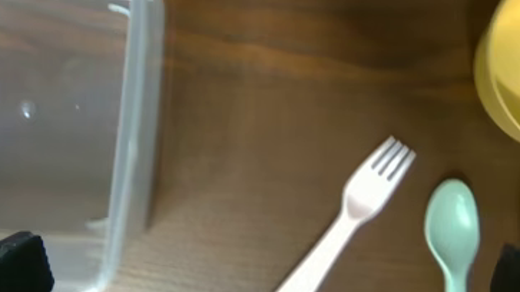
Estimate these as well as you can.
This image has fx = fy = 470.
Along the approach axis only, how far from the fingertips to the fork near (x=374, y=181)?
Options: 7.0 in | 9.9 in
7.0 in

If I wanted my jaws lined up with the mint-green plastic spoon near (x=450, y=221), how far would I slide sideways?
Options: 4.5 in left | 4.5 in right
4.5 in right

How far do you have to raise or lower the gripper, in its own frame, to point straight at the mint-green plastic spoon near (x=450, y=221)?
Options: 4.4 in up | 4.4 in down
4.4 in down

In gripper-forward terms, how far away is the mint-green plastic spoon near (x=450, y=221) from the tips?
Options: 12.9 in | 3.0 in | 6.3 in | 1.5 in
6.3 in

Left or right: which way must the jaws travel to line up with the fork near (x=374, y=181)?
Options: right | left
right

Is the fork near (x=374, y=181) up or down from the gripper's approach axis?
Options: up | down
down

